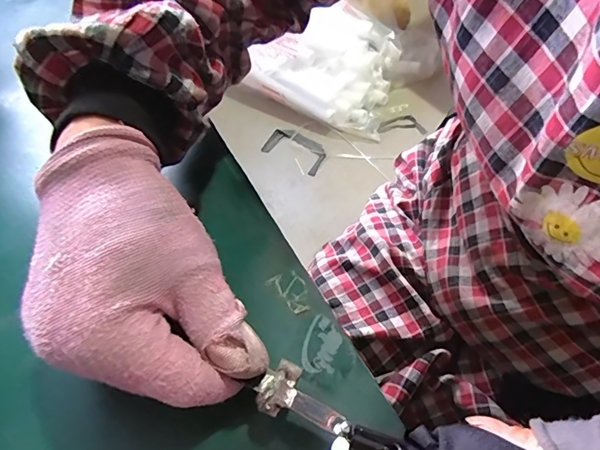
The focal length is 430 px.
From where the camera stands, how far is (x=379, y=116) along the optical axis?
4.656 ft

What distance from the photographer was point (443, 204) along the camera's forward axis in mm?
379

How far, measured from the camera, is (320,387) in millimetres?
209

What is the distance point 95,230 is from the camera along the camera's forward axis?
172 mm

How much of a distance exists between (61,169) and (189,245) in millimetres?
61

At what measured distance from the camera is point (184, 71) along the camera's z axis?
228 millimetres

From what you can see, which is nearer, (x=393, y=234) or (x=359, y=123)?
(x=393, y=234)

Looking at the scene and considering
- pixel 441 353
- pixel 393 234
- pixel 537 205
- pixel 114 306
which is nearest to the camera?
pixel 114 306

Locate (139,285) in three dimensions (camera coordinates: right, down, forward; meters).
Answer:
(-0.064, 0.024, 0.172)

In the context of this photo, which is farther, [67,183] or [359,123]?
[359,123]

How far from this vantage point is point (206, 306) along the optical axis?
187mm

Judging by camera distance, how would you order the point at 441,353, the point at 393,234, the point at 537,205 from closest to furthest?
1. the point at 537,205
2. the point at 441,353
3. the point at 393,234

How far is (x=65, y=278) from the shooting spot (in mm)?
168

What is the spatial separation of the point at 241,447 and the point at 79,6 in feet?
0.771

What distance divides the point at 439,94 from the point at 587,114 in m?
1.467

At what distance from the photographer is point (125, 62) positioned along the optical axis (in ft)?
0.651

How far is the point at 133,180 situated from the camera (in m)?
0.186

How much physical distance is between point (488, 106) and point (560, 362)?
0.634ft

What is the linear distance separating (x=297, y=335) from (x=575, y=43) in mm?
183

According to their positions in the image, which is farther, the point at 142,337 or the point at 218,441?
the point at 218,441

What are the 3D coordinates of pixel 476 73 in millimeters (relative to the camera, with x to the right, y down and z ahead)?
(88, -75, 211)

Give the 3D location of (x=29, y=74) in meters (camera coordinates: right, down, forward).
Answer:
(-0.133, -0.074, 0.216)

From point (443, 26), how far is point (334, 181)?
3.449 feet
